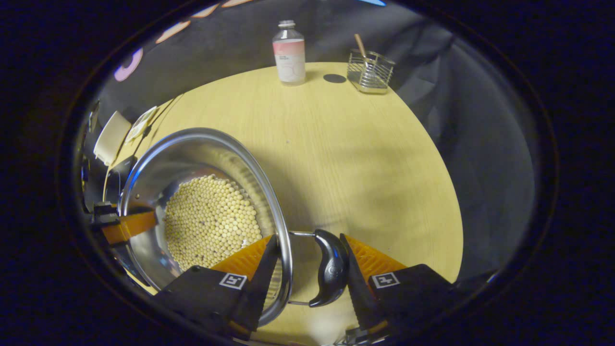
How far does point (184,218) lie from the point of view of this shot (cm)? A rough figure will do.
18 cm
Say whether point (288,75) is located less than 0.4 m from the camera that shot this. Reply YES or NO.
YES
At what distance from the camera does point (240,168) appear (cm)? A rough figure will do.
16 cm
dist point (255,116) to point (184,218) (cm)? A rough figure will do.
24 cm
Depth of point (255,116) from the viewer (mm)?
257 mm
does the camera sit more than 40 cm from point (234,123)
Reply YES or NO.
NO
